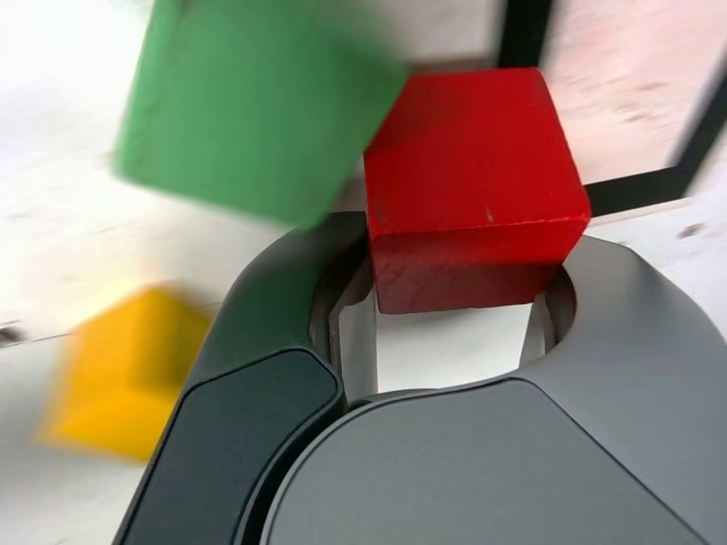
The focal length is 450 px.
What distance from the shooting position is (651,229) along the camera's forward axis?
199 millimetres

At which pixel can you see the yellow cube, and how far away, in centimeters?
(125,369), 13.2 centimeters

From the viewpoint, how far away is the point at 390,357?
0.220 meters

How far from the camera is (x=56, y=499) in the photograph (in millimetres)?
239

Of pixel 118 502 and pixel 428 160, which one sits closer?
pixel 428 160

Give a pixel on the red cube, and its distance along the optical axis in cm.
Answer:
(470, 189), 8.2 cm

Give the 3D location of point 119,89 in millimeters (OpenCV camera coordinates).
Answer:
(-57, -44, 105)

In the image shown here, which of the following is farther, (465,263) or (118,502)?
(118,502)

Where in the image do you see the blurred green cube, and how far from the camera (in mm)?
(244, 108), 76 mm

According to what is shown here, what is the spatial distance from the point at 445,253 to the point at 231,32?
52mm

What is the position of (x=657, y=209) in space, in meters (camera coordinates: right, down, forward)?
(0.128, -0.027, 0.189)

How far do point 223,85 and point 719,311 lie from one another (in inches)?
13.11

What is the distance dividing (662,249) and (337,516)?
222 mm

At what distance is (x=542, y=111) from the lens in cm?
9.1

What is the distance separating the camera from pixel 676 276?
23.4 centimetres

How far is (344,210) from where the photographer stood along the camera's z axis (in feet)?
0.482

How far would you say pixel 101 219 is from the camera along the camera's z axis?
0.128m

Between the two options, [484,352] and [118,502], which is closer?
[484,352]

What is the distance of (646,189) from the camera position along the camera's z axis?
0.177 m
